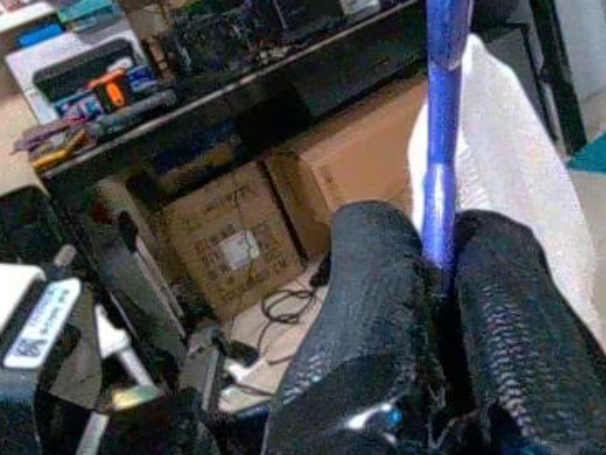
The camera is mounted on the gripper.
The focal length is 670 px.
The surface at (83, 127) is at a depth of 1.48 m.
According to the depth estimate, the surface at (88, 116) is 1.56 m from the camera.
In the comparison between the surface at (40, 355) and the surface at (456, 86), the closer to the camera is the surface at (456, 86).
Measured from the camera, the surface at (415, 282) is 0.08 m away.
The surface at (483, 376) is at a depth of 0.07 m.
